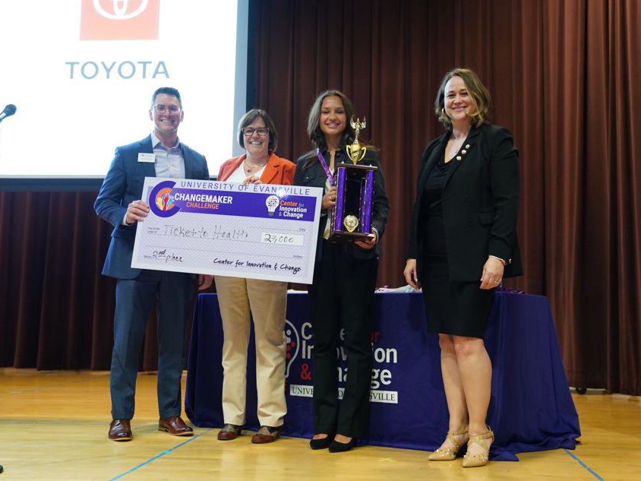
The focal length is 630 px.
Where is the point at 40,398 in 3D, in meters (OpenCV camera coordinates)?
(-1.85, 1.04, 4.13)

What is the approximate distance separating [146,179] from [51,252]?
3.56 m

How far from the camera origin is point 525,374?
106 inches

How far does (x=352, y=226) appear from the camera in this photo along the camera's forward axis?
250 cm

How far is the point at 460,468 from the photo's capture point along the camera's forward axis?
7.51 ft

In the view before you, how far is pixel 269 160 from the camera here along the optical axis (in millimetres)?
2887

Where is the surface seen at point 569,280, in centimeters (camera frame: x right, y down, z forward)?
(189, 30, 480)

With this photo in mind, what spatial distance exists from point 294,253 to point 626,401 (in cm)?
303

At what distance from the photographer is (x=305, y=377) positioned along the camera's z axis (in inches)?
115

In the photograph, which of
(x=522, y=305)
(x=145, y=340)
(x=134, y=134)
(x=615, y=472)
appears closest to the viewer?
(x=615, y=472)

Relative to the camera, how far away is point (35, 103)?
13.3 feet

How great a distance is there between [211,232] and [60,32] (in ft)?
7.69

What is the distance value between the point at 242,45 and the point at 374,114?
1806 mm

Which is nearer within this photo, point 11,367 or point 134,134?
point 134,134

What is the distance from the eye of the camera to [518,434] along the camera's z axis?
262 cm

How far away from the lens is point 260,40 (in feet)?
19.2

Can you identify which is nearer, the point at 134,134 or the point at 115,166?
the point at 115,166

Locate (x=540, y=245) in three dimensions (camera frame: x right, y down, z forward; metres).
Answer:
(1.75, 0.04, 5.03)

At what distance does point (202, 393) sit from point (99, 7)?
270 cm

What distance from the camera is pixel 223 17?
168 inches

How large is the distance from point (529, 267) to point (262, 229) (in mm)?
3054

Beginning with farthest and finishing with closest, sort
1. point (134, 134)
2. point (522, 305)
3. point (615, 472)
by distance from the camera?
point (134, 134) → point (522, 305) → point (615, 472)

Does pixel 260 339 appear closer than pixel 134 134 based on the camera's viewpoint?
Yes
